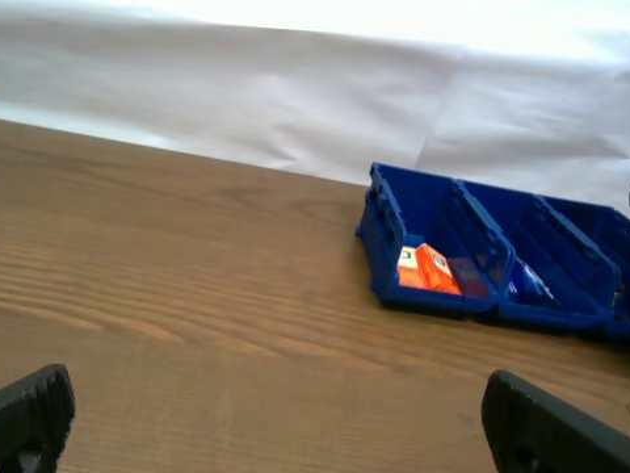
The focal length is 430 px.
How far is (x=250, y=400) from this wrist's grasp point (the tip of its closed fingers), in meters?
0.207

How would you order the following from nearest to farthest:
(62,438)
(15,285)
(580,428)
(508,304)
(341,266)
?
(580,428)
(62,438)
(15,285)
(508,304)
(341,266)

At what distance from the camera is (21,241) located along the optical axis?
0.359 meters

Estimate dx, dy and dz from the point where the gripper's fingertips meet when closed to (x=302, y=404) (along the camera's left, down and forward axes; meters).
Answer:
(-0.001, 0.080, 0.199)

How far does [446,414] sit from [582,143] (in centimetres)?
47.8

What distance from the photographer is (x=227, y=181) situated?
557 mm

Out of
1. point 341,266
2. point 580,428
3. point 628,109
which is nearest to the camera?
point 580,428

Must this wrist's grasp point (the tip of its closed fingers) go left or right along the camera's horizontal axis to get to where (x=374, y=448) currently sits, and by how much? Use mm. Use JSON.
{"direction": "right", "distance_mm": 48}

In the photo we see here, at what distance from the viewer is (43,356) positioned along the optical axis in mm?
270

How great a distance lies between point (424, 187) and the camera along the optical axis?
50.3 cm

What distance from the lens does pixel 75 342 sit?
0.286 metres

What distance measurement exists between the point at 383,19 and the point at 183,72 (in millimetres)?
257

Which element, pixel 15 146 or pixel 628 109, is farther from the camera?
pixel 628 109

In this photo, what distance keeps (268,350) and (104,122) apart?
43.3cm

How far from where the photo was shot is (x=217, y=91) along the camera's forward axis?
553 mm

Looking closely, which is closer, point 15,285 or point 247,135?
point 15,285

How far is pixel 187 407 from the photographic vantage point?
0.268 metres

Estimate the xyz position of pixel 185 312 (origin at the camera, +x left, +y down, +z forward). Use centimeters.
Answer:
(10.6, 6.2, 33.9)

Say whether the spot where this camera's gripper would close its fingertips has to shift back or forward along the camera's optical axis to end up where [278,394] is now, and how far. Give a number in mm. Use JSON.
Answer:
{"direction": "forward", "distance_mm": 201}

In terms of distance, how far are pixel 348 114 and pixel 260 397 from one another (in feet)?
1.329

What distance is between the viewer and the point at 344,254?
47.3cm

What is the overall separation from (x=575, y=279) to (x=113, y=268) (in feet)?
1.422

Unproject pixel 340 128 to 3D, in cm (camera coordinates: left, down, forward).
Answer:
(-3.3, -14.7, 58.7)

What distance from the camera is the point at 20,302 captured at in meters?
0.302

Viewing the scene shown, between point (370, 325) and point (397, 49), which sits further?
point (397, 49)

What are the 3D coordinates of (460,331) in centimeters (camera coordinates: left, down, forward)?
(-13.2, 8.8, 40.6)

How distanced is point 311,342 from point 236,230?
0.552 feet
